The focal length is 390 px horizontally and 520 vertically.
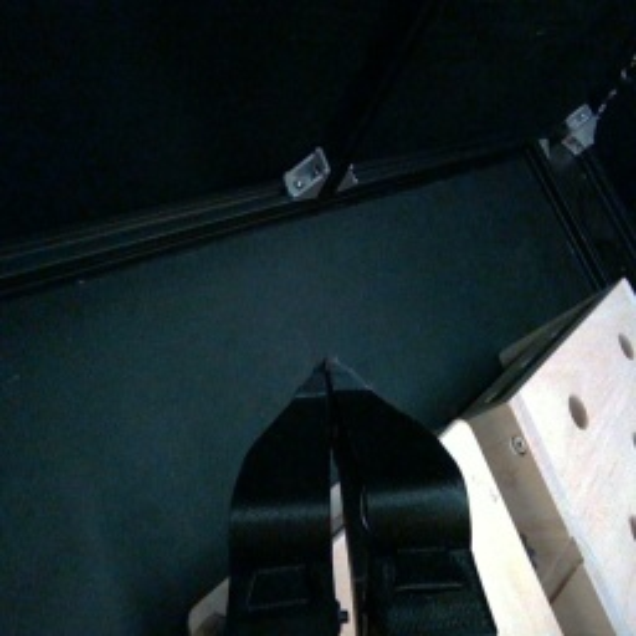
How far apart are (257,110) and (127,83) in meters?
0.080

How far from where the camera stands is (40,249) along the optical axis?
23.2 centimetres

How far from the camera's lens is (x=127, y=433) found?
9.17 inches

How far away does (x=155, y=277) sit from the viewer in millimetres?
269

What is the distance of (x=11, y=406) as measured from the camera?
0.698 feet

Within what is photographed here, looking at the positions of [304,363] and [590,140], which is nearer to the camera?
[304,363]

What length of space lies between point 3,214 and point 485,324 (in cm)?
39.2

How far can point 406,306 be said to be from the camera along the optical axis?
0.356 metres

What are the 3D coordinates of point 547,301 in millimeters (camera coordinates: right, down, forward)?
(270, -17, 456)

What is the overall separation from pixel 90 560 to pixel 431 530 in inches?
8.15

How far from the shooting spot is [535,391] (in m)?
0.210

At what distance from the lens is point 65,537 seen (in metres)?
0.205

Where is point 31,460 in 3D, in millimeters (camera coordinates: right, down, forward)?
(-156, 57, 209)

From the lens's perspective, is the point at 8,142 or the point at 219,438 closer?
the point at 8,142

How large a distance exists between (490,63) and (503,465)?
0.894ft

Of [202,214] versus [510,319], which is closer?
[202,214]

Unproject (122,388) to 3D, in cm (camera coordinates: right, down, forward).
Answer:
(-12.1, 3.1, 23.9)

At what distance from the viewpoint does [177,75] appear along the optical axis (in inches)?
8.03

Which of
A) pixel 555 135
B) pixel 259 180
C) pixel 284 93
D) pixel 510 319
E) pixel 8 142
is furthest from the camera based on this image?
pixel 555 135

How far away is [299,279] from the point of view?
1.040 ft

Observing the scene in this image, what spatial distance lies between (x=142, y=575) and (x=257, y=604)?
0.182 metres

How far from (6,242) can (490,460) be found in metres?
0.292

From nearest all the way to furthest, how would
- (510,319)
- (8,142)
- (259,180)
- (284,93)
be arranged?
(8,142) → (284,93) → (259,180) → (510,319)
